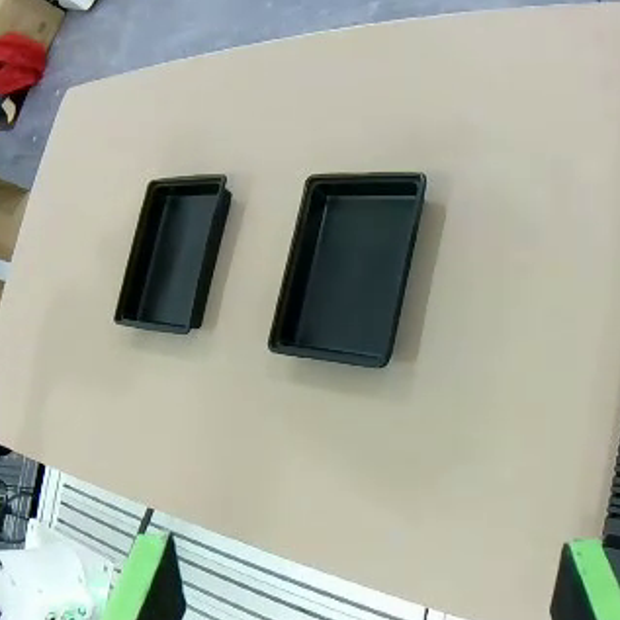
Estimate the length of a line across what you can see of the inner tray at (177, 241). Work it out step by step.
True size ≈ 18.9 cm
Edge pixels: (156, 328), (192, 176)
Size in pixels = sqrt((192 - 156)^2 + (328 - 176)^2) = 156 px
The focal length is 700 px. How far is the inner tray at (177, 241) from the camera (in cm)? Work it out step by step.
Depth = focal length * true size / size in pixels = 700 * 18.9 / 156 = 84.8 cm
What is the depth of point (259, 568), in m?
0.845
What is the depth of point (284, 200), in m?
0.764
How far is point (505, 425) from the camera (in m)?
0.589
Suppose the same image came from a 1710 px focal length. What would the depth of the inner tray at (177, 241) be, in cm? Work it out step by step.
Depth = focal length * true size / size in pixels = 1710 * 18.9 / 156 = 207.2 cm
